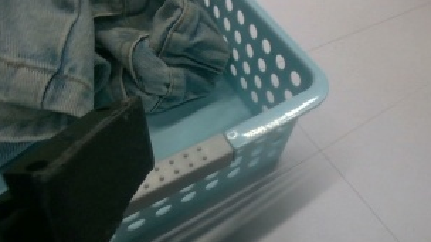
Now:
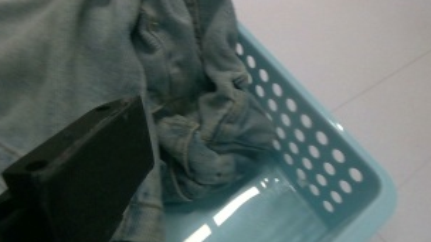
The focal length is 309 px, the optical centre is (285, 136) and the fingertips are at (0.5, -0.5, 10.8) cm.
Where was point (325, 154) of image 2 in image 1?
[270, 65]
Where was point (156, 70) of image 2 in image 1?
out of view
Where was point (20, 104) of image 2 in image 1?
out of view
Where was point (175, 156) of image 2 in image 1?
[120, 59]
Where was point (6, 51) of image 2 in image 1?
out of view
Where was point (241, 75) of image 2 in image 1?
out of view
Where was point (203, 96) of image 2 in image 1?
[157, 11]
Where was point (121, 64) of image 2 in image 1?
out of view
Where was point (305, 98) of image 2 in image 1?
[251, 5]
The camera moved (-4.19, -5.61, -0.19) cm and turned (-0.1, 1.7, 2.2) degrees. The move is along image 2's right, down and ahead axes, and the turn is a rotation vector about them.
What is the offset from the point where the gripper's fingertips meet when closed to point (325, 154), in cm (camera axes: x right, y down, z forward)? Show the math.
Match in image 1: (270, 65)
Lens distortion: small
Without the rotation = (270, 65) rotated by (0.1, -1.7, -2.2) degrees = (258, 65)
Disparity in y = 65 - 154 = -89 px
Pixels from centre = 65 - 136 = -71 px
Depth = (focal length * move down - pixels from centre * move ahead) / disparity = (309 * (-5.61) - (-71) * (-0.19)) / (-89) = (-1733.49 - 13.49) / (-89) = -1746.98 / (-89) = 19.6 cm
Right of the camera = (x - centre x) * depth / focal length = (325 - 285) * 19.6 / 309 = 2.5 cm
Down from the camera = (y - centre y) * depth / focal length = (154 - 136) * 19.6 / 309 = 1.1 cm
Offset = (right, down, depth) - fingertips = (2.5, 1.1, 19.6) - (0.5, -0.5, 10.8) = (2.0, 1.6, 8.8) cm
Between the fingers? no
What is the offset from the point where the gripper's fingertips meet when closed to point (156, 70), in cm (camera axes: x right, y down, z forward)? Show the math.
Match in image 1: out of view, so can't triangulate
Depth ≈ 18.2 cm
Right of the camera = (x - centre x) * depth / focal length = (156 - 285) * 18.2 / 309 = -7.6 cm
Down from the camera = (y - centre y) * depth / focal length = (70 - 136) * 18.2 / 309 = -3.9 cm
Offset = (right, down, depth) - fingertips = (-7.6, -3.9, 18.2) - (0.5, -0.5, 10.8) = (-8.1, -3.4, 7.4) cm
Between the fingers? no
